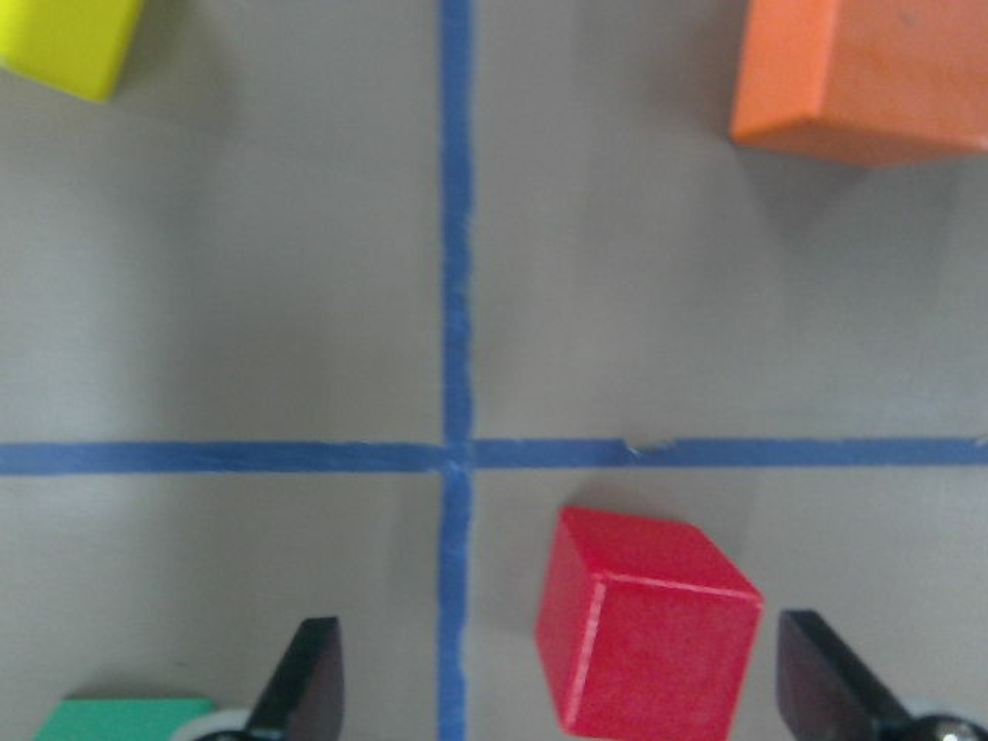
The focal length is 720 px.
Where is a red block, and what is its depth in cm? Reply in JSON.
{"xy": [650, 616], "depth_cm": 19.3}
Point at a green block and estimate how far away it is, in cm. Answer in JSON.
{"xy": [77, 718], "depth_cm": 22.0}
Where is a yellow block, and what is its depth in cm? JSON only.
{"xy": [70, 45], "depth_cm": 16.8}
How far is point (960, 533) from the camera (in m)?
0.252
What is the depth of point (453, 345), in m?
0.220
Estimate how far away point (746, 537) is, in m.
0.244
